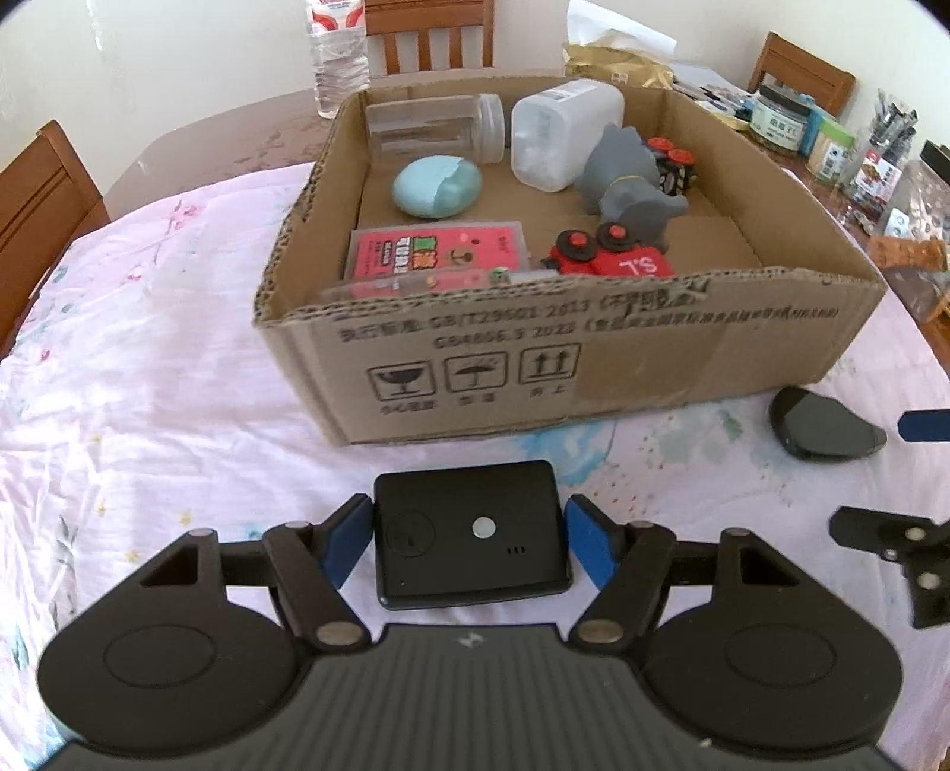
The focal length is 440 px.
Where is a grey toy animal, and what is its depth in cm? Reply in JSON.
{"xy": [633, 181], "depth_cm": 19.1}
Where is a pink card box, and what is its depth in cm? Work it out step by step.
Pixel: (437, 255)
Opposite edges: (348, 255), (525, 244)
Apparent size = √((525 - 348)² + (255 - 244)²) = 177 px
True size ≈ 8.6 cm
Distance from the camera = focal length × true size / apparent size = 440 × 8.6 / 177 = 21.4 cm
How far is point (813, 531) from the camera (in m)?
0.147
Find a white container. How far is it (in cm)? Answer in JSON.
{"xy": [564, 134], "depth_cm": 21.8}
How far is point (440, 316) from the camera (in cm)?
11.7
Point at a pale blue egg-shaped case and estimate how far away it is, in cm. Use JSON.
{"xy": [437, 187], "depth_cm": 22.3}
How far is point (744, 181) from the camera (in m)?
0.214
